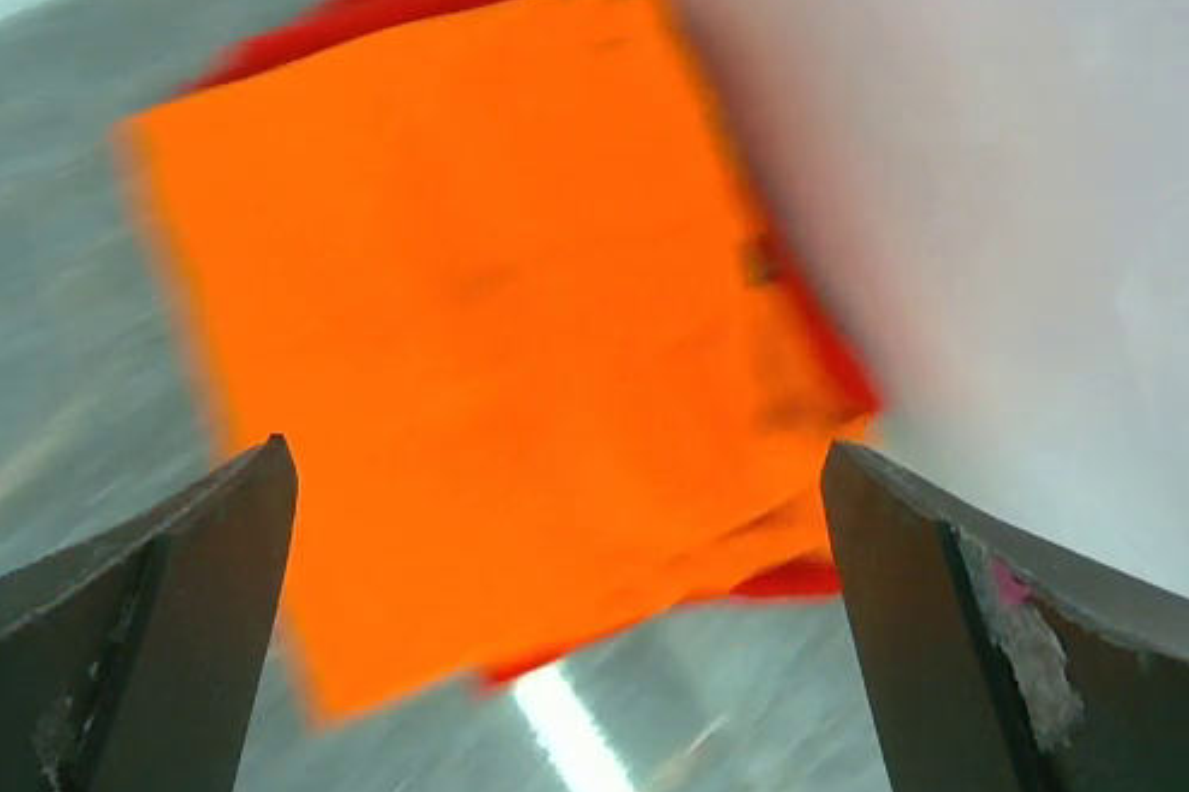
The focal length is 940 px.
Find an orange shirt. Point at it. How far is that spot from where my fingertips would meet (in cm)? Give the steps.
Where the fingertips would meet: pixel (558, 468), depth ~ 14.9 cm
Orange shirt: pixel (477, 311), depth ~ 32.8 cm
Ahead = object depth - fingertip depth = 32.8 - 14.9 = 17.9 cm
Right of the fingertips ~ -3.0 cm
Down from the fingertips ~ -3.0 cm
Straight-line distance = sqrt(ahead**2 + right**2 + down**2) = sqrt(17.9**2 + (-3.0)**2 + (-3.0)**2) = 18.4 cm
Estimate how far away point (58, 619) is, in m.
0.083
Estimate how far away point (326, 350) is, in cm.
31.8
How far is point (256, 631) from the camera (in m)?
0.130
